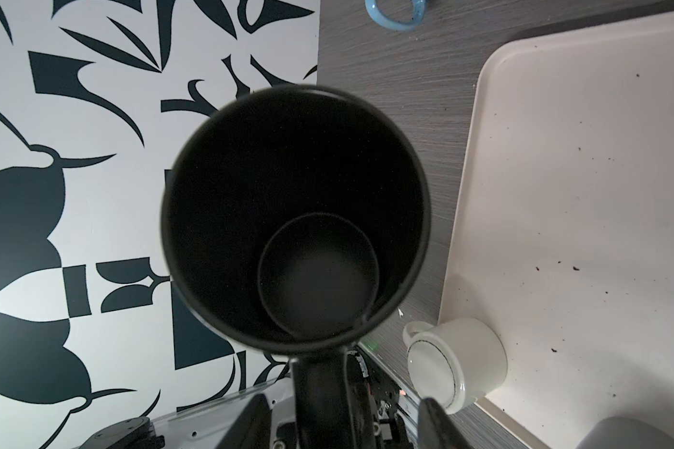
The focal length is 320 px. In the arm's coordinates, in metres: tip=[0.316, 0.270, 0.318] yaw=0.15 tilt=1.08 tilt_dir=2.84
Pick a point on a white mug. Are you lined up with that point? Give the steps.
White mug: at (455, 366)
Where the gripper would land if lowered vertically: (670, 282)
Error right in the image ≈ -0.135 m
Error up in the image ≈ -0.100 m
Image right, in the arm's axes = (cos(yaw), sin(yaw)) = (cos(0.15), sin(0.15)) = (0.989, 0.149)
Image up, in the arm's axes = (-sin(yaw), cos(yaw)) = (-0.149, 0.989)
Move = error right × image right + error up × image up = -0.135 × (0.989, 0.149) + (-0.100) × (-0.149, 0.989) = (-0.119, -0.119) m
Goal = tip + move = (0.316, 0.270) + (-0.119, -0.119) = (0.197, 0.151) m
Length of the move = √((-0.119)² + (-0.119)²) = 0.168 m
Lined up (within 0.02 m)? 0.168 ≥ 0.02, so no
